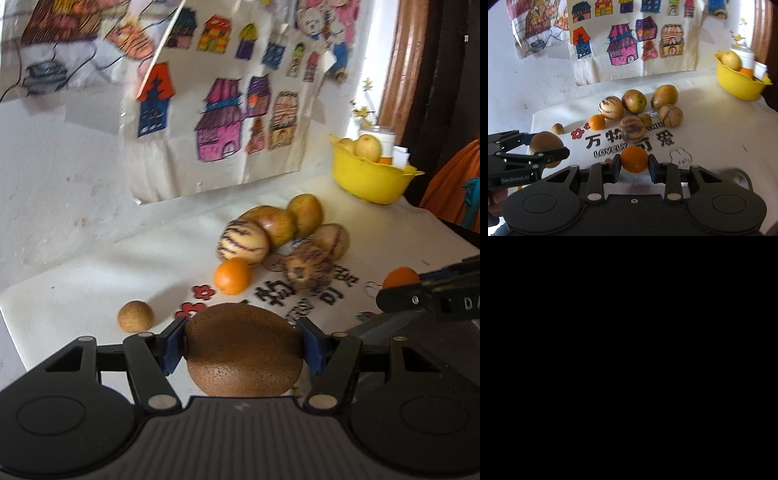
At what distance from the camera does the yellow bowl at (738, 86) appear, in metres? 0.291
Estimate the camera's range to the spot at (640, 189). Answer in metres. 0.197
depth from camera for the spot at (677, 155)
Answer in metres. 0.234
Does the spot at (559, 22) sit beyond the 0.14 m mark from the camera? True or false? True.
